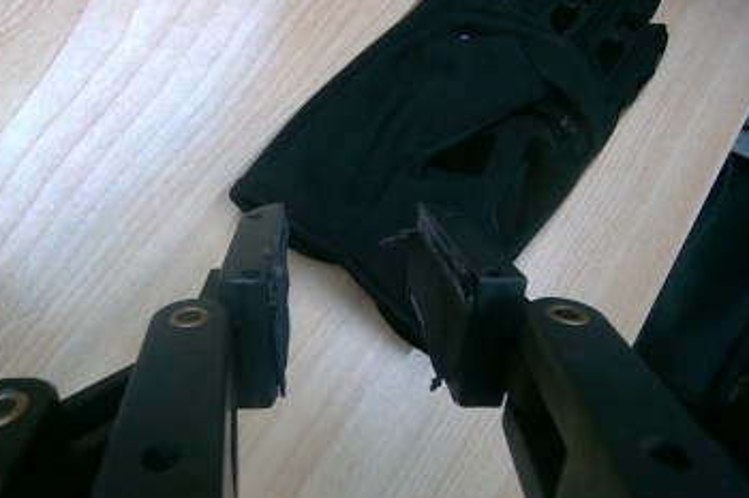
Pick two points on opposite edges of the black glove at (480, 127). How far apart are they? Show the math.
Actual size: about 9.7 cm
Edges: (377, 40), (563, 198)
Size in the image = sqrt((563 - 377)^2 + (198 - 40)^2) = 244 px
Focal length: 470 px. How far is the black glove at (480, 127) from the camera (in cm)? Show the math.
Distance from the camera = focal length * actual size / size in the image = 470 * 9.7 / 244 = 18.7 cm
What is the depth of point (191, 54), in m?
0.18
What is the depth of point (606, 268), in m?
0.20
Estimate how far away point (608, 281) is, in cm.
19.4
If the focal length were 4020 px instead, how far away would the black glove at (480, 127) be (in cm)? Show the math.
Distance from the camera = focal length * actual size / size in the image = 4020 * 9.7 / 244 = 159.8 cm
